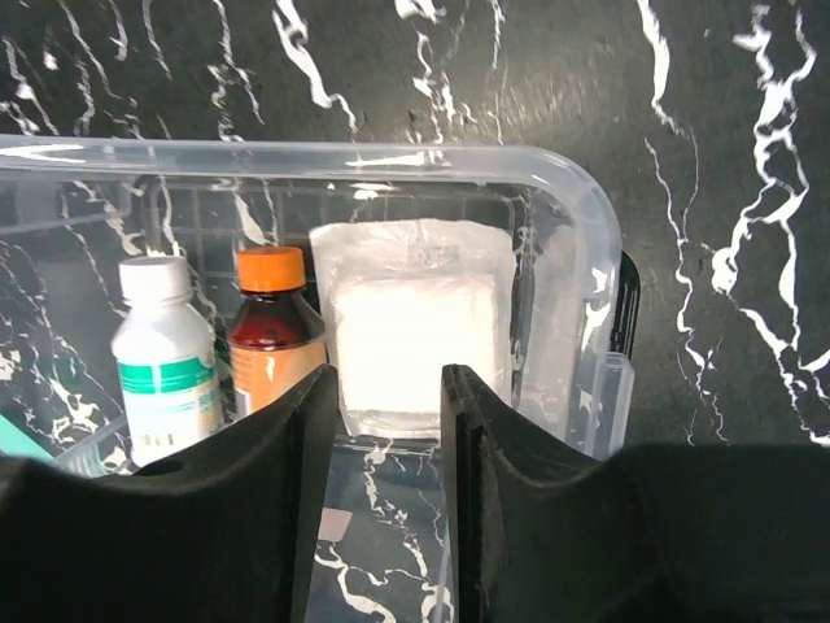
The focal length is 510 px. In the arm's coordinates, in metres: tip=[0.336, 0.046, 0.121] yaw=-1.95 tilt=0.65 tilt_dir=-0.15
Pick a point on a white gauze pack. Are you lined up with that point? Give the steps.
White gauze pack: at (413, 323)
Where the gripper would land if lowered straight down: (421, 314)
Offset right in the image ~ -0.004 m
Offset up in the image ~ -0.005 m
Image right, in the arm's axes = (cos(yaw), sin(yaw)) = (cos(-1.95), sin(-1.95)) = (-0.370, -0.929)
Image up, in the arm's axes = (-sin(yaw), cos(yaw)) = (0.929, -0.370)
Move = offset right * image right + offset up * image up = -0.004 * (-0.370, -0.929) + (-0.005) * (0.929, -0.370) = (-0.003, 0.006) m
Goal = tip + move = (0.336, 0.046) + (-0.003, 0.006) = (0.333, 0.052) m
Length of the move = sqrt((-0.003)**2 + 0.006**2) = 0.007 m
Lined up (within 0.02 m)? 0.007 < 0.02, so yes
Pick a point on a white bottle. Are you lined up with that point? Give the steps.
White bottle: at (166, 356)
Where the gripper would land if lowered straight down: (421, 314)
Offset right in the image ~ -0.115 m
Offset up in the image ~ -0.023 m
Image right, in the arm's axes = (cos(yaw), sin(yaw)) = (cos(-1.95), sin(-1.95)) = (-0.370, -0.929)
Image up, in the arm's axes = (-sin(yaw), cos(yaw)) = (0.929, -0.370)
Move = offset right * image right + offset up * image up = -0.115 * (-0.370, -0.929) + (-0.023) * (0.929, -0.370) = (0.021, 0.115) m
Goal = tip + move = (0.336, 0.046) + (0.021, 0.115) = (0.357, 0.161) m
Length of the move = sqrt(0.021**2 + 0.115**2) = 0.117 m
Lined up (within 0.02 m)? 0.117 >= 0.02, so no
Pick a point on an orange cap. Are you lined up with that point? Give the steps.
Orange cap: at (271, 270)
Where the gripper would land if lowered straight down: (421, 314)
Offset right in the image ~ -0.065 m
Offset up in the image ~ 0.017 m
Image right, in the arm's axes = (cos(yaw), sin(yaw)) = (cos(-1.95), sin(-1.95)) = (-0.370, -0.929)
Image up, in the arm's axes = (-sin(yaw), cos(yaw)) = (0.929, -0.370)
Move = offset right * image right + offset up * image up = -0.065 * (-0.370, -0.929) + 0.017 * (0.929, -0.370) = (0.040, 0.054) m
Goal = tip + move = (0.336, 0.046) + (0.040, 0.054) = (0.376, 0.100) m
Length of the move = sqrt(0.040**2 + 0.054**2) = 0.067 m
Lined up (within 0.02 m)? 0.067 >= 0.02, so no
